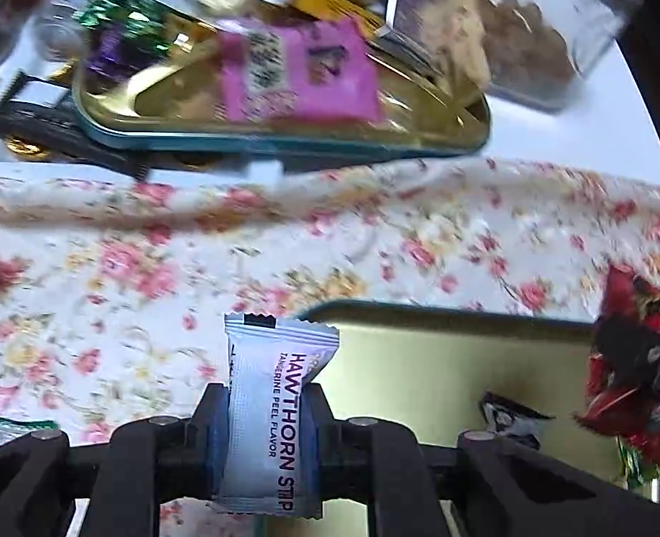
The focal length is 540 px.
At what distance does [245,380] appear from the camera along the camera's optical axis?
132mm

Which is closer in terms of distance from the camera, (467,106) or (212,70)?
(212,70)

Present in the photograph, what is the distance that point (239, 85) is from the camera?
1.106ft

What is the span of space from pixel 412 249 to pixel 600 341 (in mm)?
216

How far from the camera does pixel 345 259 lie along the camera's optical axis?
1.175 ft

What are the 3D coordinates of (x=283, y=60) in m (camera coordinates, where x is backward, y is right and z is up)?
(-0.327, -0.028, 0.134)

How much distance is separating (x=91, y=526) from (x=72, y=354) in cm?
26.8

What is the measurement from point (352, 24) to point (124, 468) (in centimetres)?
33.4

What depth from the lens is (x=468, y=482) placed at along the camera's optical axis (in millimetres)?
90

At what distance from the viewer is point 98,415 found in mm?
289

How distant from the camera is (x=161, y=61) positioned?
1.027 feet

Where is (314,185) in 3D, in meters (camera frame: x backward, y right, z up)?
(-0.330, -0.009, 0.052)

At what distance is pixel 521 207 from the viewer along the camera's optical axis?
0.39 metres

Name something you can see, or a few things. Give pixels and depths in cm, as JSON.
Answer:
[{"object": "flowered cloth", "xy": [118, 277], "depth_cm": 32.4}, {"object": "gold tray", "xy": [441, 372], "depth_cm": 33.6}, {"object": "white hawthorn strip packet", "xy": [276, 415], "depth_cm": 12.8}]

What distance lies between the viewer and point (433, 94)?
37.1 cm

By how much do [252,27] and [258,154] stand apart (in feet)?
0.29

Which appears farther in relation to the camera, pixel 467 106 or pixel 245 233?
pixel 467 106

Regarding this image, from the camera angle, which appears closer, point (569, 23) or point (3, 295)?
point (3, 295)
